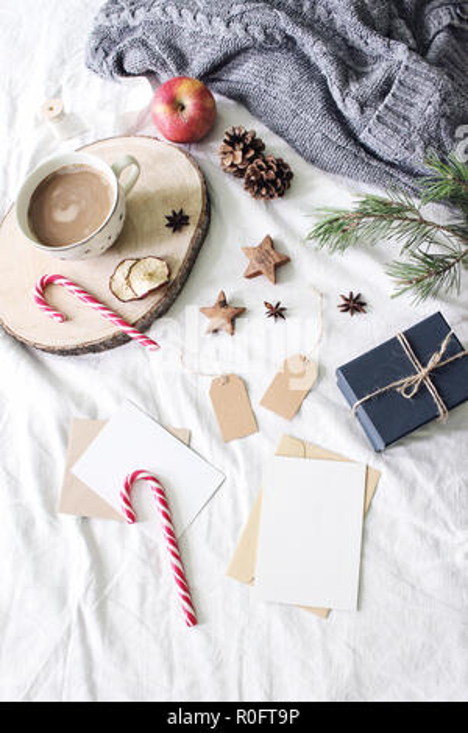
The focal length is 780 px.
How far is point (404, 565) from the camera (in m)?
0.74
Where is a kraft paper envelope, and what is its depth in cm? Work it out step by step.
Position in the image: (253, 523)
Edges: (234, 579), (333, 453)
Size in the image = √((333 − 234)² + (579 − 453)²) = 160 px
Physical size ≈ 15.7 cm
Depth = focal length × physical size / size in the image = 780 × 15.7 / 160 = 76.5 cm
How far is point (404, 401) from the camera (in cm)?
74.5
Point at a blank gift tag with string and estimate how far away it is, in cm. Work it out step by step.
Position in the image: (294, 379)
Edges: (278, 414), (322, 293)
Size in the image = √((322 − 278)² + (414 − 293)²) = 129 px
Physical size ≈ 13.2 cm
Depth = focal length × physical size / size in the image = 780 × 13.2 / 129 = 79.8 cm
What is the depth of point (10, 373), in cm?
85.0
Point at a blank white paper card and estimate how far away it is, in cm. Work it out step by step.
Position in the image: (311, 532)
Edges: (308, 604), (315, 460)
Size in the image = √((315 − 308)² + (604 − 460)²) = 144 px
Physical size ≈ 14.1 cm
Depth = focal length × physical size / size in the image = 780 × 14.1 / 144 = 76.4 cm
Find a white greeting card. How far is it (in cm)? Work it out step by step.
Position in the image: (153, 457)
Edges: (94, 440), (208, 499)
Size in the image = √((208 − 94)² + (499 − 440)²) = 128 px
Physical size ≈ 13.2 cm
Depth = focal length × physical size / size in the image = 780 × 13.2 / 128 = 80.4 cm
